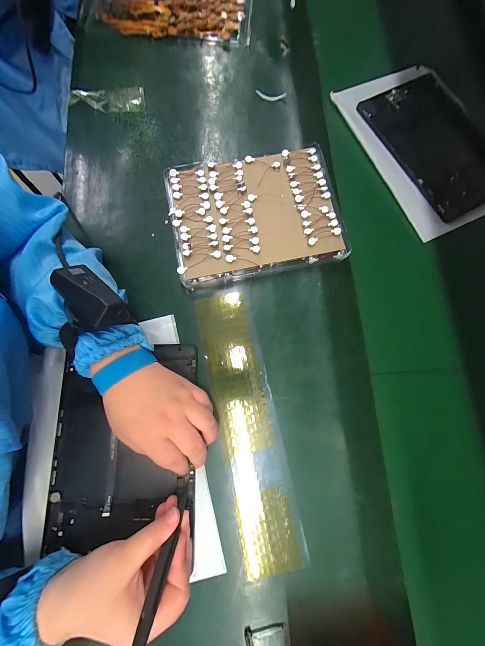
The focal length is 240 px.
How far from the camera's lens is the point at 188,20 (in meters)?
0.383

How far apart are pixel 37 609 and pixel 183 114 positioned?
23.00 inches

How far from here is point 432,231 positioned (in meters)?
0.347

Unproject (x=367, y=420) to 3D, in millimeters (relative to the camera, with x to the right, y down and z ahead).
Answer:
(146, 114, 284)

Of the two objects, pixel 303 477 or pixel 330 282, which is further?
pixel 330 282

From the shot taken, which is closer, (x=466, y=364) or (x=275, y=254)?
(x=275, y=254)

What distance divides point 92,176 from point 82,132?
77 mm

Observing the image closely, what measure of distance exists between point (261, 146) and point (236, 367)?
0.355 meters

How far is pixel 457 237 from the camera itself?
350 mm

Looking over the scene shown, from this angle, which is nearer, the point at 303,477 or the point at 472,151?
the point at 303,477

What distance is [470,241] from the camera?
13.87 inches

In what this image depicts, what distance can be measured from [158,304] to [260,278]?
13.7cm

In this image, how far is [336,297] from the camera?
12.41 inches

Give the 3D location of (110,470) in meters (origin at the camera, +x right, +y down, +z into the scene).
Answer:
(-0.148, 0.165, 0.272)

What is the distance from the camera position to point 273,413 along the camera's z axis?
0.289 meters

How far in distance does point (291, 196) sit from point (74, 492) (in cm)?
42.8

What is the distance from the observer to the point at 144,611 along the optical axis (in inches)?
7.37

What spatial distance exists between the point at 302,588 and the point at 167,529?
0.160m

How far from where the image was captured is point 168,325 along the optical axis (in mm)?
306

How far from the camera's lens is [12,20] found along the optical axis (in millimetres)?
400

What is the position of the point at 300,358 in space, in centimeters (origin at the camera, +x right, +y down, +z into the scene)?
(7.2, 4.5, 30.5)
